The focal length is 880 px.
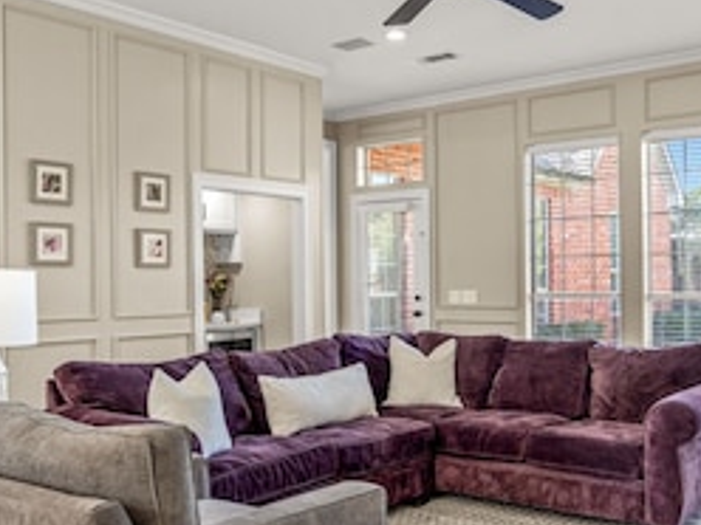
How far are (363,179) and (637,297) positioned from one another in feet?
9.74

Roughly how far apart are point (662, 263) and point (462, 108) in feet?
7.31

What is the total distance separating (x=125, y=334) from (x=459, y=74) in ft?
11.1

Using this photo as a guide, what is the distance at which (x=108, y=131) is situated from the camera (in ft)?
17.8

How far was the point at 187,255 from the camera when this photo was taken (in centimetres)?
585

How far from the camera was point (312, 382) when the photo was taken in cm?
460

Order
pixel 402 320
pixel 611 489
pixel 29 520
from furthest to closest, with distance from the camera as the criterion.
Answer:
pixel 402 320
pixel 611 489
pixel 29 520

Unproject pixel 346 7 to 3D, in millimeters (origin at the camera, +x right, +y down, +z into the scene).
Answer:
(-8, -1532, 5405)

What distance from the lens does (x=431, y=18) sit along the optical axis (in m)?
5.64

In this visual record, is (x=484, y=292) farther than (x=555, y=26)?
Yes

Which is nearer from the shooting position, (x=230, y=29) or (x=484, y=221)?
(x=230, y=29)

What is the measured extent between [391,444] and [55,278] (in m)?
2.19

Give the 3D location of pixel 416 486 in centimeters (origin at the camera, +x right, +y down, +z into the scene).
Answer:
(36, 117, 453)

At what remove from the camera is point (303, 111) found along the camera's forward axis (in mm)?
6793

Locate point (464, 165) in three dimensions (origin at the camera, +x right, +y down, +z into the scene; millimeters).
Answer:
(1004, -828, 7581)

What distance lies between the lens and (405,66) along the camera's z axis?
6.87 m

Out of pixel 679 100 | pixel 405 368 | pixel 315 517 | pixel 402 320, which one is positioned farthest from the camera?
pixel 402 320

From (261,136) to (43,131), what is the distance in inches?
66.8

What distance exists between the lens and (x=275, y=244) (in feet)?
26.0

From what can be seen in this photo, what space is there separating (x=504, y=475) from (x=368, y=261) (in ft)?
13.9

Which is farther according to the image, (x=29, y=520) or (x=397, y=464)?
(x=397, y=464)

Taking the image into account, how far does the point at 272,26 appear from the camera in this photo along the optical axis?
5835mm

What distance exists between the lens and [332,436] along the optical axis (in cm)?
431
